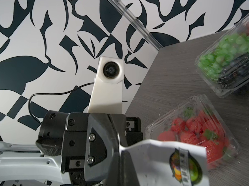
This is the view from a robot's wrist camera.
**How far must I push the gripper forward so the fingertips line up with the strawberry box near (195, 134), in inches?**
7 in more.

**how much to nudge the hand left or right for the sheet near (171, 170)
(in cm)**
Estimate: 3 cm right.

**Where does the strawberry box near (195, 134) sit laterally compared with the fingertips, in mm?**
Approximately 170 mm right.

